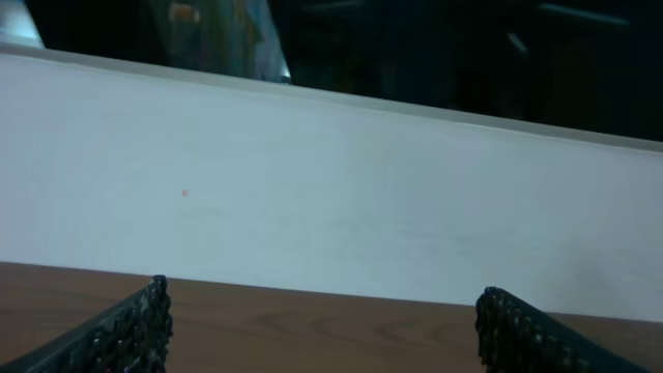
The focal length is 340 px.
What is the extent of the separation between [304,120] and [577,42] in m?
0.55

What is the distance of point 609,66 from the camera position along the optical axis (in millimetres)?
663

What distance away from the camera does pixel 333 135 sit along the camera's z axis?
0.60 meters

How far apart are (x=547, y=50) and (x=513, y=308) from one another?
2.417ft

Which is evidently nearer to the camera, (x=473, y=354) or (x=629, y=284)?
(x=473, y=354)

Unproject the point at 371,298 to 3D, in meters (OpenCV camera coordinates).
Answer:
(0.073, 0.219, 0.659)

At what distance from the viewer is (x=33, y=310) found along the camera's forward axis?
483mm

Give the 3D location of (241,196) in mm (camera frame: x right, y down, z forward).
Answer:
(-166, 17, 604)

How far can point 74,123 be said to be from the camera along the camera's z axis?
55.5cm

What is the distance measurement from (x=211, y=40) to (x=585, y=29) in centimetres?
70.4

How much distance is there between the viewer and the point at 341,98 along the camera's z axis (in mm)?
590

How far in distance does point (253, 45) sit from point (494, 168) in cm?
49.8

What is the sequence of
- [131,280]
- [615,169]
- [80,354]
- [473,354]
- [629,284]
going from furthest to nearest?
[629,284] → [615,169] → [131,280] → [473,354] → [80,354]

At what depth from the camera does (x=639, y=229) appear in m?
0.69

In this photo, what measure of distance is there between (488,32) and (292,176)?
454 millimetres

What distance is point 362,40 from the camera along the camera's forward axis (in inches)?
23.92

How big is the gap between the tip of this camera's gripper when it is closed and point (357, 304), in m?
0.57

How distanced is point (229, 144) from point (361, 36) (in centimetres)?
30.4

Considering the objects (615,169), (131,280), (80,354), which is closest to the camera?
(80,354)

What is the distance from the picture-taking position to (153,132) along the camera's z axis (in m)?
0.57

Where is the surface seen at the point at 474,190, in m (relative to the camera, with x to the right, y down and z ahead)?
(0.269, 0.006, 0.642)

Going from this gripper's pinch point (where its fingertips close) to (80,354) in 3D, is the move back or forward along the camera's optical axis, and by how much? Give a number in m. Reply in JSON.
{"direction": "back", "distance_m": 0.034}

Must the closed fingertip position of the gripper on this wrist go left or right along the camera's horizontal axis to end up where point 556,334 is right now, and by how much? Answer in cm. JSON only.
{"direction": "right", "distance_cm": 4.5}

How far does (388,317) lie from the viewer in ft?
2.00

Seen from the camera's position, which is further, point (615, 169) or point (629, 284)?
point (629, 284)

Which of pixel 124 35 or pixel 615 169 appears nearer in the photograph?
pixel 124 35

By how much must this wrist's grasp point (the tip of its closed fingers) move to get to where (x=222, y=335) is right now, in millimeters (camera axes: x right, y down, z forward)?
(-165, 185, 399)
